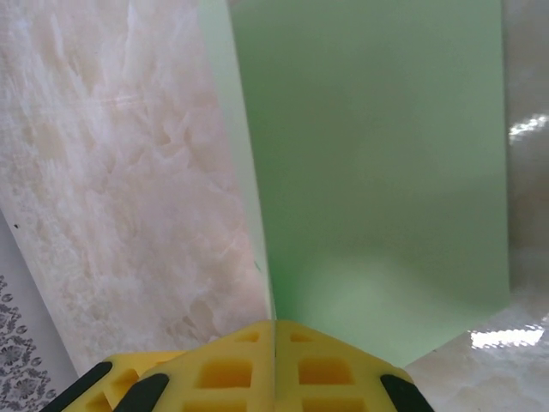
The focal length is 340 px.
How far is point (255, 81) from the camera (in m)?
0.116
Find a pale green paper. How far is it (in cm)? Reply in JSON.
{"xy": [374, 96], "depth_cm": 8.9}
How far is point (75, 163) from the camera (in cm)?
26.1
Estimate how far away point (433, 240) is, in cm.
9.0
